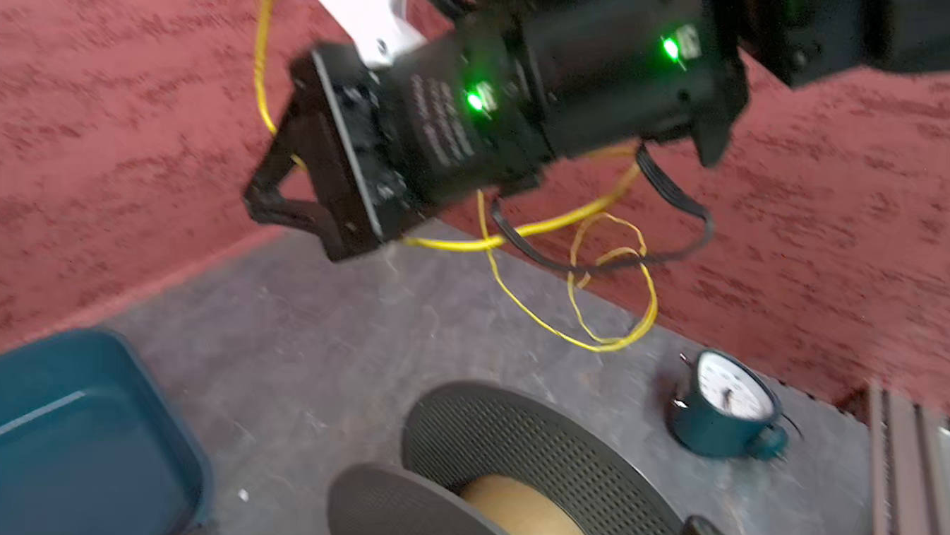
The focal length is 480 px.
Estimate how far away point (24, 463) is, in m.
0.38
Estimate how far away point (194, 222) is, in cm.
59.9
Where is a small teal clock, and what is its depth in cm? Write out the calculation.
Pixel: (724, 410)
Edges: (710, 457), (754, 375)
Apparent size = √((754 − 710)² + (457 − 375)²) = 93 px
Real size ≈ 8.7 cm
Depth = focal length × real size ÷ apparent size = 480 × 8.7 ÷ 93 = 44.9 cm
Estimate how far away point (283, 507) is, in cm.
37.8
